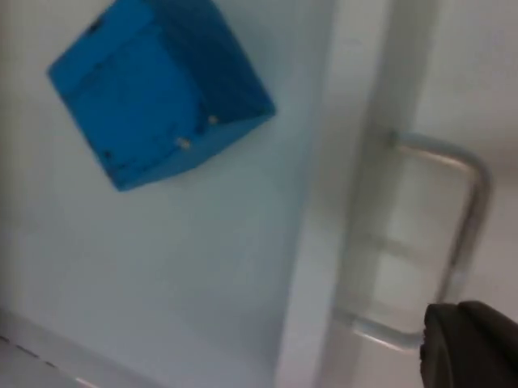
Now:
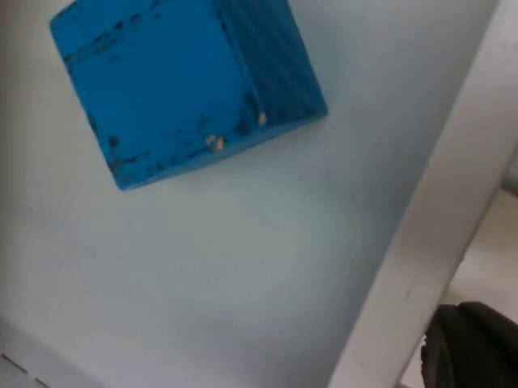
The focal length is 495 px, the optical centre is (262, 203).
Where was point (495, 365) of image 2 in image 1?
on the gripper
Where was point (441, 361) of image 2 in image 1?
on the gripper
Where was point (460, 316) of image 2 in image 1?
on the gripper
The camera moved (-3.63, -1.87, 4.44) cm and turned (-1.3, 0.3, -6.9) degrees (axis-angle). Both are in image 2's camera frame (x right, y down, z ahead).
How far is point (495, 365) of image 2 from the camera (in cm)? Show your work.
Same point in image 1: it moves with the camera, so can't triangulate
Depth by eye ≈ 8.8 cm
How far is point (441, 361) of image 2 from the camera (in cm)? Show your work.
Same point in image 1: it moves with the camera, so can't triangulate
Depth by eye ≈ 10.5 cm
